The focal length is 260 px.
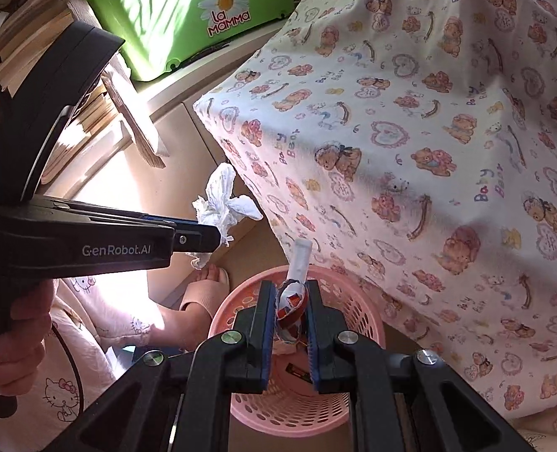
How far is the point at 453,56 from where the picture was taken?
7.10 inches

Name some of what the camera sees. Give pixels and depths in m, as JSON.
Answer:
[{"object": "tissue", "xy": [224, 201], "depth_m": 0.194}, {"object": "basket", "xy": [364, 316], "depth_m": 0.336}, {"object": "green La Mamma box", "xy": [205, 6], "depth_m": 0.322}]

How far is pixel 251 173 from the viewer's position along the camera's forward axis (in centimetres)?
31.8

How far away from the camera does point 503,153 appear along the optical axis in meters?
0.132

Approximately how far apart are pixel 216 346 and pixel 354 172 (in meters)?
0.145

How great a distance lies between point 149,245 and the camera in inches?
3.64

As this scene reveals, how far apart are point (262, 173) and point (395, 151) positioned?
6.43 inches

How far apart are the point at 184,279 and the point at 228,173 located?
1.584ft

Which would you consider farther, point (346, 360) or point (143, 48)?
point (143, 48)

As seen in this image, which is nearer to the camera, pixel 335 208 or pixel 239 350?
pixel 239 350

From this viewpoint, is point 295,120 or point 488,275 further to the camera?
point 295,120

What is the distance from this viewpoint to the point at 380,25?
9.02 inches

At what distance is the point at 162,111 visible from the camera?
36.3 centimetres

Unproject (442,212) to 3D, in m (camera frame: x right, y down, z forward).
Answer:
(0.101, -0.008, 0.136)

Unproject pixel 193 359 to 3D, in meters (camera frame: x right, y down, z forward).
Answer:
(-0.026, 0.040, 0.068)

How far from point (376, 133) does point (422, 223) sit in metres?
0.083

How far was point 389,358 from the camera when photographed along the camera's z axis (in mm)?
69

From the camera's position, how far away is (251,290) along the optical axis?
1.253ft
